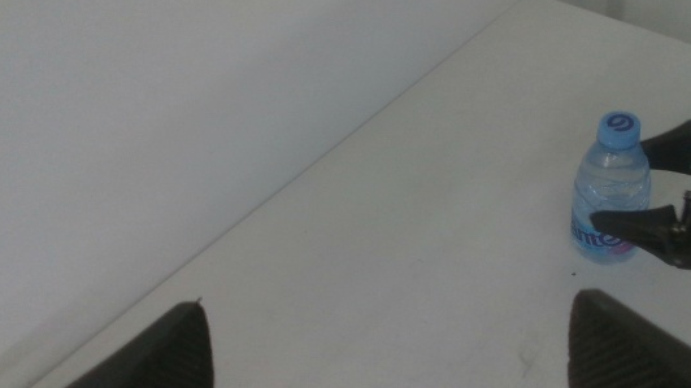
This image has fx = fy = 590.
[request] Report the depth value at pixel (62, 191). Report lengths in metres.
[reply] around 0.575 m
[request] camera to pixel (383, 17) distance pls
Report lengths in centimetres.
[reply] around 72.1 cm
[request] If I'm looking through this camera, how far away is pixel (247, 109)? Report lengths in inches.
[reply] around 26.1 in
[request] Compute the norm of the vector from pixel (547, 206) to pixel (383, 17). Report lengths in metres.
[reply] around 0.304 m
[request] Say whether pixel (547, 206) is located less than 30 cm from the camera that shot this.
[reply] no
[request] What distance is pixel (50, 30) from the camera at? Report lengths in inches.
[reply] around 19.5 in
